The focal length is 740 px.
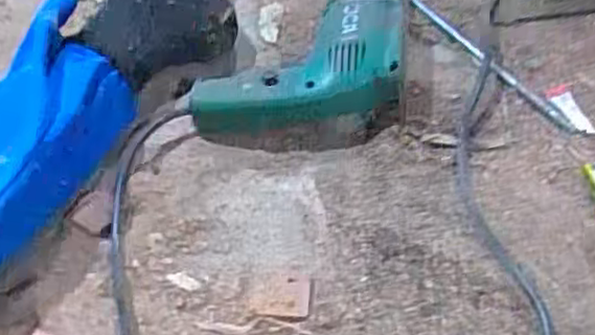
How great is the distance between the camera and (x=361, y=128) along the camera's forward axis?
0.626 meters

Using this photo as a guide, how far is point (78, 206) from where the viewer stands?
0.580 m

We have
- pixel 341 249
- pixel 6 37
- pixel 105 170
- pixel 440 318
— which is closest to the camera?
pixel 440 318

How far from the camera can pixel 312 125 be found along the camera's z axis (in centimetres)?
62.8

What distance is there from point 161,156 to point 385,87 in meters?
0.199

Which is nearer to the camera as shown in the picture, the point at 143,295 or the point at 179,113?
the point at 143,295

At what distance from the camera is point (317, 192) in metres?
0.592

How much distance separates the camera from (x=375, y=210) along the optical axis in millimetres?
571

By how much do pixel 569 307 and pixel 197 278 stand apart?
10.10 inches

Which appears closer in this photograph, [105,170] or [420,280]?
[420,280]

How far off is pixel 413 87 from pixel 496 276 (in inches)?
8.14

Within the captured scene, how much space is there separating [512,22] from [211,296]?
0.422 m

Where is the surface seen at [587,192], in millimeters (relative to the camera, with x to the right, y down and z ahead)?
(221, 19, 566)

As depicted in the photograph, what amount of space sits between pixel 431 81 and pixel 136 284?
31.7cm

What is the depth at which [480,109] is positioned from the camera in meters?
0.642

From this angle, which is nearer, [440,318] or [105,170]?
[440,318]

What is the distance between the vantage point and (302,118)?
632 millimetres

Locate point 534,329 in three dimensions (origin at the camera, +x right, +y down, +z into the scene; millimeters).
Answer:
(155, 105, 483)

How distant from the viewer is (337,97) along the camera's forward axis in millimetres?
631

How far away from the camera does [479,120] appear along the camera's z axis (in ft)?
2.084

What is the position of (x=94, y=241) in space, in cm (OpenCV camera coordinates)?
(-15.4, 5.6, 55.6)

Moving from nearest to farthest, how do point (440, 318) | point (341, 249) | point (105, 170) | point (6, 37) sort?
1. point (440, 318)
2. point (341, 249)
3. point (105, 170)
4. point (6, 37)

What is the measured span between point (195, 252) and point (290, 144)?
0.131m
